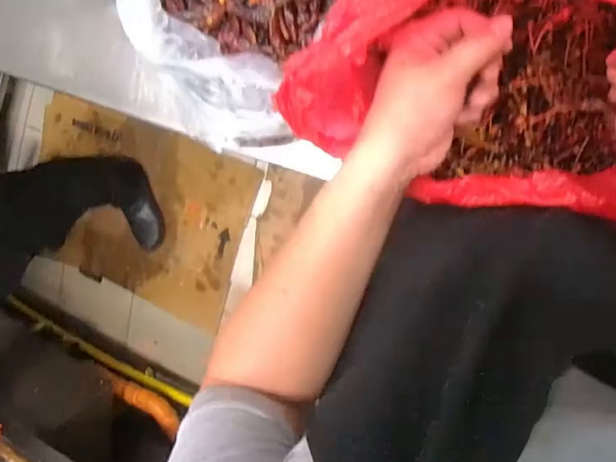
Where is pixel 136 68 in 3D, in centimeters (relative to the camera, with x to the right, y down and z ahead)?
(-21.0, -18.0, 56.7)

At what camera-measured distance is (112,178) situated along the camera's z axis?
1435 mm

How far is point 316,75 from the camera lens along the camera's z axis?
1.067 feet

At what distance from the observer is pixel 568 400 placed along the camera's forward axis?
233mm

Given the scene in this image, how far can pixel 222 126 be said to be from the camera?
48.9 cm

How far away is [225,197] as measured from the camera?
54.66 inches

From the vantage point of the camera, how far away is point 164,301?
148.8 centimetres

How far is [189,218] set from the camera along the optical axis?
4.755 feet

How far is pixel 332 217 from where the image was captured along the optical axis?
0.351m

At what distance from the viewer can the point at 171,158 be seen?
1.391 meters
